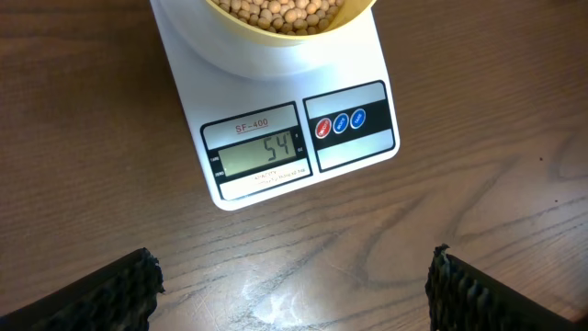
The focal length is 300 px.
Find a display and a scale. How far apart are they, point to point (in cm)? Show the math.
Display: pixel (245, 156), depth ≈ 20.6 cm
Scale: pixel (288, 106), depth ≈ 20.9 cm
Difference in the image plane ≈ 4.6 cm
Depth difference = 20.9 − 20.6 = 0.3 cm
Total distance = √(difference in the image plane² + depth difference²) = √(4.6² + 0.3²) = 4.6 cm
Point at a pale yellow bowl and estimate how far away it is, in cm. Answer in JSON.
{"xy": [252, 36], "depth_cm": 15.2}
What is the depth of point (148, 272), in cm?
9.5
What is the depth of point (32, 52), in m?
0.188
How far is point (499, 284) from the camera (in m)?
0.074
